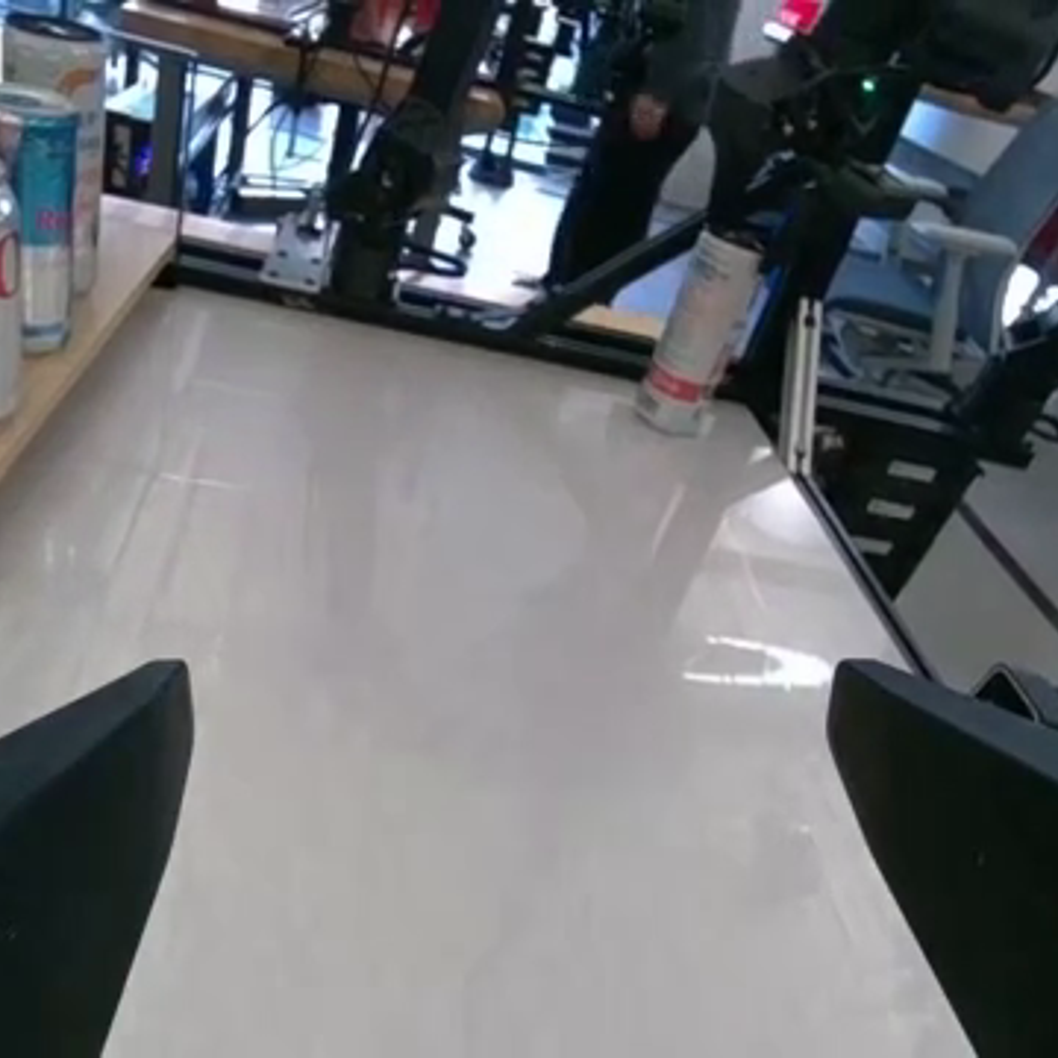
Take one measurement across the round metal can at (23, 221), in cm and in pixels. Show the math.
Actual size: about 13.6 cm
Endpoints: (23, 86), (23, 348)
Apparent size = 348 - 86 = 262 px
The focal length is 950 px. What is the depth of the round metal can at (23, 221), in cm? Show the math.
Distance from the camera = focal length * actual size / apparent size = 950 * 13.6 / 262 = 49.3 cm
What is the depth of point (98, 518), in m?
0.521
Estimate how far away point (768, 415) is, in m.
0.905
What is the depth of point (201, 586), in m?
0.497
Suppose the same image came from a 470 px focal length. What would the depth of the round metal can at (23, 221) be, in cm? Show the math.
Distance from the camera = focal length * actual size / apparent size = 470 * 13.6 / 262 = 24.4 cm
